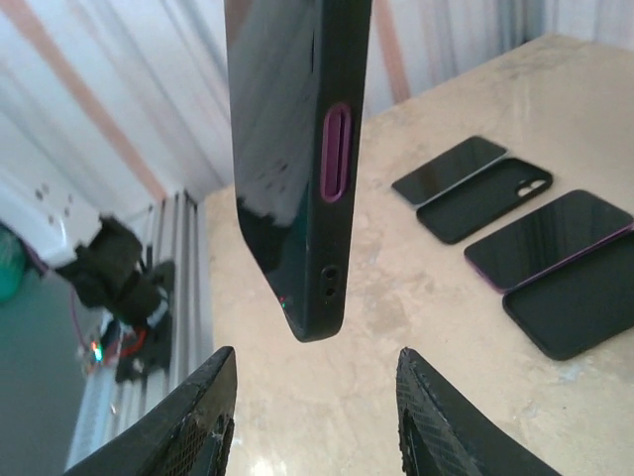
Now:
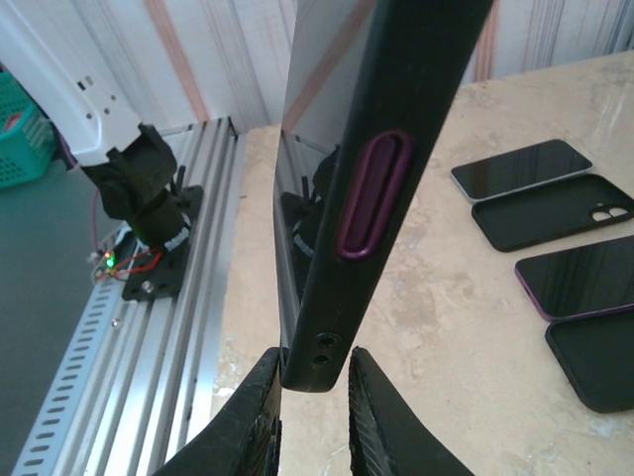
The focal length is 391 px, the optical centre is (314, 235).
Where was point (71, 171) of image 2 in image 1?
[44, 277]
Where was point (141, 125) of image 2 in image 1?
[100, 216]
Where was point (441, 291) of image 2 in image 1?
[406, 293]
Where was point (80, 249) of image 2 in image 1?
[66, 349]
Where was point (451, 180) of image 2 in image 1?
[393, 194]
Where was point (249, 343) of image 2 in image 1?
[244, 391]
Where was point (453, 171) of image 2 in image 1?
[393, 185]
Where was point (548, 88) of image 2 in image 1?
[457, 95]
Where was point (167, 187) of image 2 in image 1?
[138, 268]
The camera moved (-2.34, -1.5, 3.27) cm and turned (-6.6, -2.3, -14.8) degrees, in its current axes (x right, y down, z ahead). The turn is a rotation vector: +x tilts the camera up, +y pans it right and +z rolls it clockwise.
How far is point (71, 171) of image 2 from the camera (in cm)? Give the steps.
In image 1: (44, 277)
Lens distortion: small
With the camera's turn undone = (44, 277) rotated by (6.6, 2.3, 14.8) degrees = (69, 165)
Parallax in y = 165 - 171 = -6 px, too small to triangulate
Depth ~ 71.2 cm
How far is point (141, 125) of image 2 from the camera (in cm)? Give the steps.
In image 1: (100, 216)
Lens distortion: small
With the camera's turn undone = (100, 216) rotated by (6.6, 2.3, 14.8) degrees = (133, 119)
Parallax in x = 133 - 141 = -8 px, too small to triangulate
Depth ~ 42.1 cm
